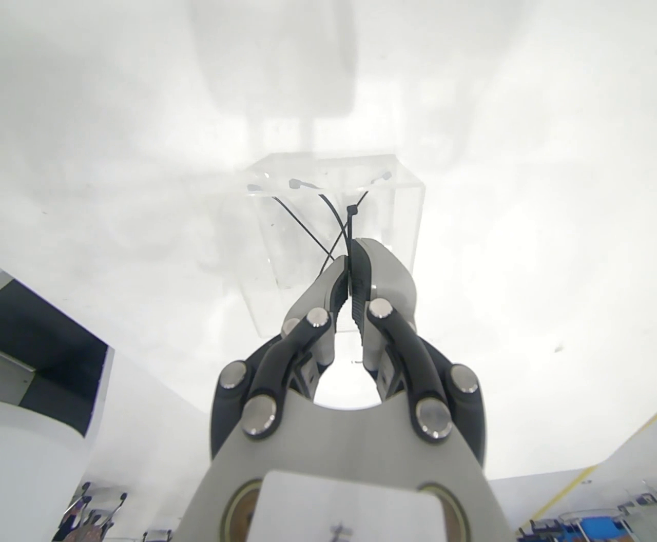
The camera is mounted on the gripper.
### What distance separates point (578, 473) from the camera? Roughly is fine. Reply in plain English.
Somewhere near 238 cm.

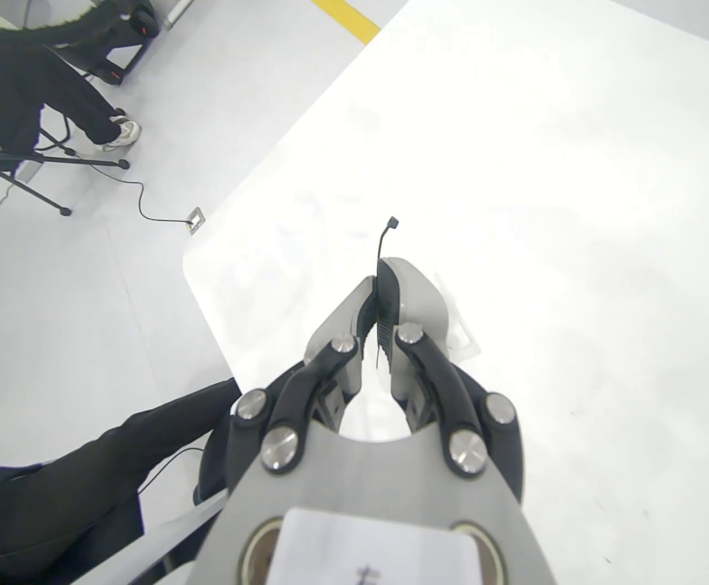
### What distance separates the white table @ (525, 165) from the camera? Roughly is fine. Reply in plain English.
Somewhere near 25 cm.

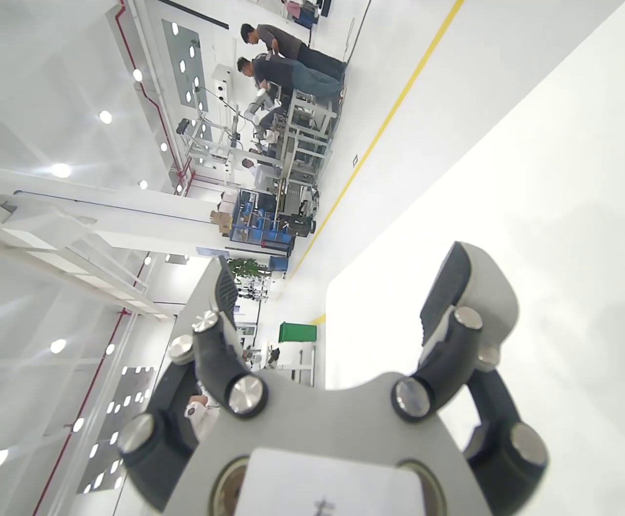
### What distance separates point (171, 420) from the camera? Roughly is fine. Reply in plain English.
Somewhere near 7 cm.

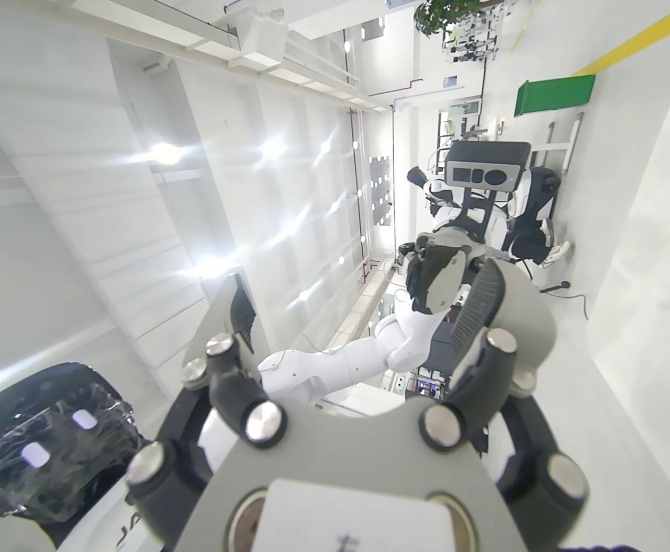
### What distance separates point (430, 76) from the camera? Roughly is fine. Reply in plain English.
Somewhere near 667 cm.

